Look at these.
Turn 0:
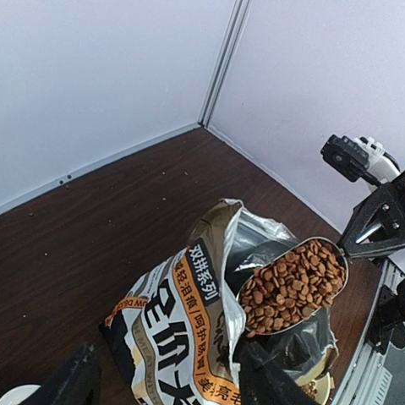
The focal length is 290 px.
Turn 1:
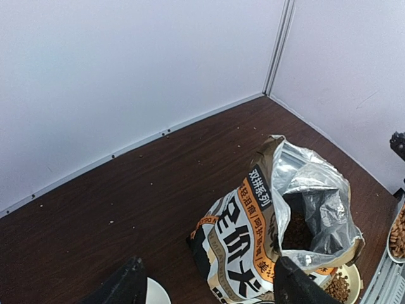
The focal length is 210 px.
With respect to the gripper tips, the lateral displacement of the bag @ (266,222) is 53 millimetres to the right.
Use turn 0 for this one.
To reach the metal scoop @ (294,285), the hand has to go right.
